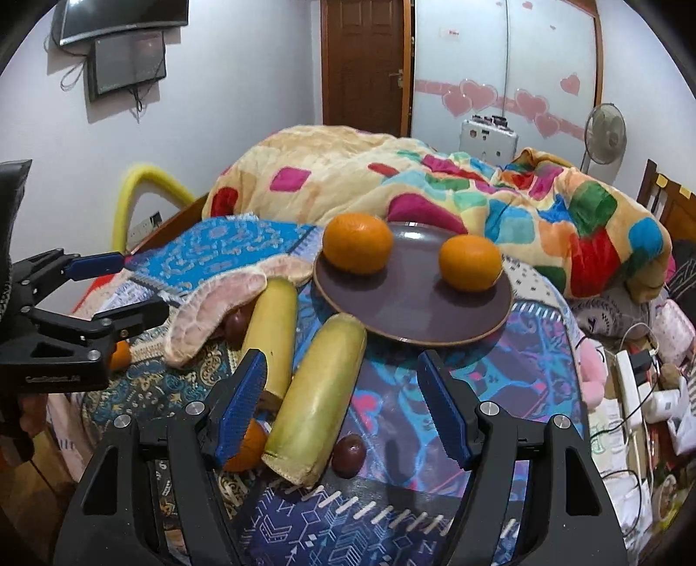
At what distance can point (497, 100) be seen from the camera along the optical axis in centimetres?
131.4

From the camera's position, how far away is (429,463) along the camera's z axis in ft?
0.43

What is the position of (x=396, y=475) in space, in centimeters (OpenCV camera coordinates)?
(3.3, 10.8, 12.6)

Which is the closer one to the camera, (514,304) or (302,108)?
(514,304)

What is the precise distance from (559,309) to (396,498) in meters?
0.26

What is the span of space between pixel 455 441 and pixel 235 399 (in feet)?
0.23

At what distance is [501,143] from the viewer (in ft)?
4.05

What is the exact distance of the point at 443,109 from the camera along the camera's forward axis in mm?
1534

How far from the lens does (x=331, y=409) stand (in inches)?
5.26

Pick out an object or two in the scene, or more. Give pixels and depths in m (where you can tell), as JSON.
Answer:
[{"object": "dark plum", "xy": [348, 455], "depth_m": 0.124}, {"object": "brown plate", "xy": [409, 314], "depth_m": 0.223}, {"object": "power strip", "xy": [630, 392]}]

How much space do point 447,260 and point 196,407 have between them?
224 mm

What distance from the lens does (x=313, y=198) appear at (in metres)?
0.55

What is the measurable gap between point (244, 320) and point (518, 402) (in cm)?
22.1

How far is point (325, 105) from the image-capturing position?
2.31m

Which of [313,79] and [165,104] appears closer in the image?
[165,104]

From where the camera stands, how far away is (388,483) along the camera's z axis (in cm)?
12.2

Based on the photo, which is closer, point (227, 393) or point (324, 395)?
point (227, 393)

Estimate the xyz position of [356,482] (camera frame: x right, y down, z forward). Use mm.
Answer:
(9, 109, 124)
